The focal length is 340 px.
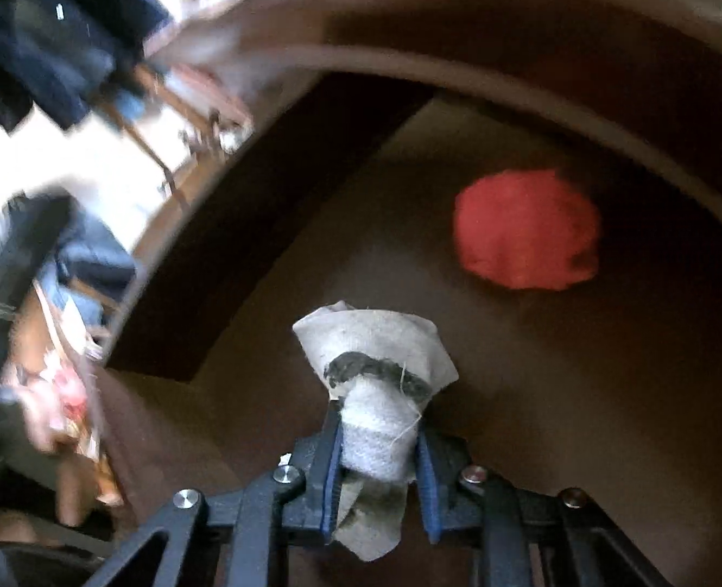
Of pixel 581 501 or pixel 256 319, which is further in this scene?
pixel 256 319

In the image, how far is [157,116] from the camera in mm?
1035

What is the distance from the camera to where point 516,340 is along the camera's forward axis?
0.484ft

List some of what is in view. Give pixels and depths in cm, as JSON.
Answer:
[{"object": "open drawer", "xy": [644, 412], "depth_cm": 10.9}, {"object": "pale underwear", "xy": [375, 362], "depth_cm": 10.5}]

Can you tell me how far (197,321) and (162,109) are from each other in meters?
1.340

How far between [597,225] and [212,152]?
1338mm

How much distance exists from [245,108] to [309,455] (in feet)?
1.785

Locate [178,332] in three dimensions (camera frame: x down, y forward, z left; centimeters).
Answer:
(2.2, 18.8, 11.5)

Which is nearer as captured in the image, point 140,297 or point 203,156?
point 140,297

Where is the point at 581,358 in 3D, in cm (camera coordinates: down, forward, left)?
(2.9, 13.2, -10.5)

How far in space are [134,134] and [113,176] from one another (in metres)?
0.304

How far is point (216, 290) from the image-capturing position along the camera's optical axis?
19.4 centimetres

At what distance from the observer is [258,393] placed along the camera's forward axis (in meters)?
0.194

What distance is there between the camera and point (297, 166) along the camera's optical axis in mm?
185

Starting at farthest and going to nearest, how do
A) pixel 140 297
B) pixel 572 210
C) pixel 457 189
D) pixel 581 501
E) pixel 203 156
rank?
pixel 203 156 > pixel 457 189 > pixel 140 297 > pixel 572 210 > pixel 581 501

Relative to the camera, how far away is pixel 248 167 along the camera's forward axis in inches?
6.42

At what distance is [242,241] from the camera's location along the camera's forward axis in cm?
18.9

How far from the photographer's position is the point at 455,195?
187mm
